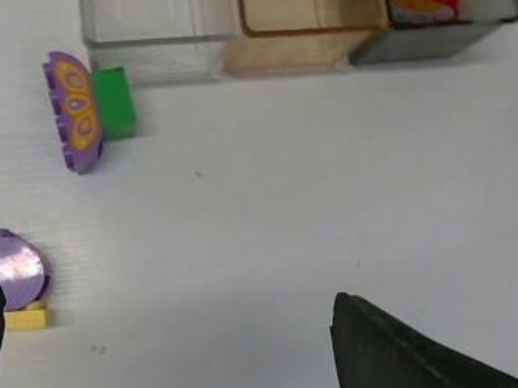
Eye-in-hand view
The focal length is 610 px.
To reach the yellow plate located at (x=27, y=319) from the image centre, should the gripper move away from or towards the image's right edge? Away from
Because of the yellow plate located at (x=27, y=319), which side of the frame is the safe lane, left or right? Right
